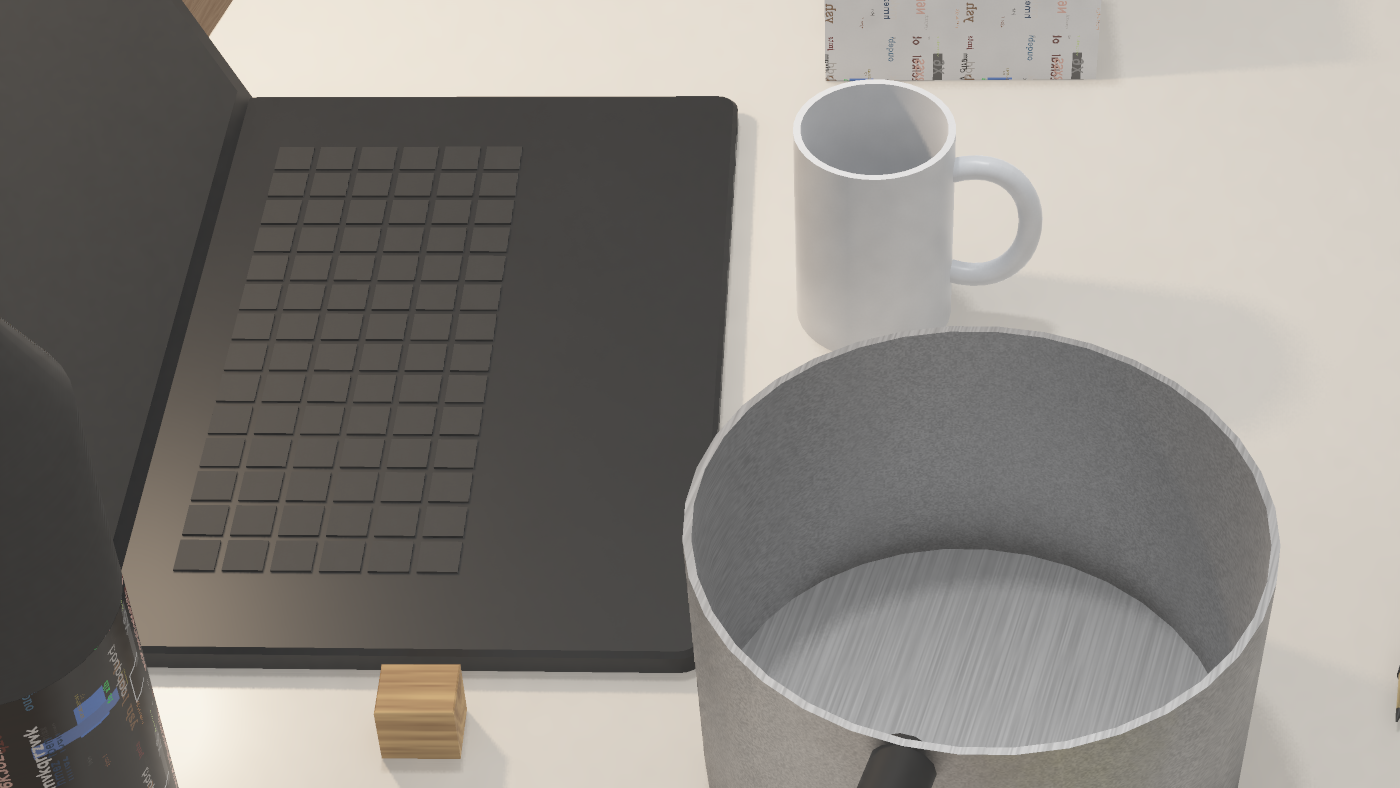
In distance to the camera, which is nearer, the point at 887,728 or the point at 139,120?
the point at 887,728

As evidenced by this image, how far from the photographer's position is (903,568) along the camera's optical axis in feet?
3.540

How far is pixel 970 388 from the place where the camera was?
3.378ft

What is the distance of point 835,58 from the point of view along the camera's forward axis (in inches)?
51.32

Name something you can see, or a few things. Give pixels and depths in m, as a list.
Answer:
- mug (888, 222): 1.121 m
- laptop (370, 348): 1.170 m

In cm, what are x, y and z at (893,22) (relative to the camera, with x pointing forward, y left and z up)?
(128.8, -8.9, 17.1)

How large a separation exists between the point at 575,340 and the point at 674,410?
0.200 feet

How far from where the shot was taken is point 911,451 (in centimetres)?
104.9

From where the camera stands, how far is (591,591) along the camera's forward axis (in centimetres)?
106.6

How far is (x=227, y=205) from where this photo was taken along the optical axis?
1245 millimetres

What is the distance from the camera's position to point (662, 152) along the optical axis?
1260mm

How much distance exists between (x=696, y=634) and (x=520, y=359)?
251 mm

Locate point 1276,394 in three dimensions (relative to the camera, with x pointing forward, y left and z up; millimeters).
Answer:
(1147, -237, 0)

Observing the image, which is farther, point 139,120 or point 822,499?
point 139,120

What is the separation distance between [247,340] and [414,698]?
0.230 metres

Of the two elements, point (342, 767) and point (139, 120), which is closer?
point (342, 767)

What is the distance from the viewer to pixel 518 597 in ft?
3.495

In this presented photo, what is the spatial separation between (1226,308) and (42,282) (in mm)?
490
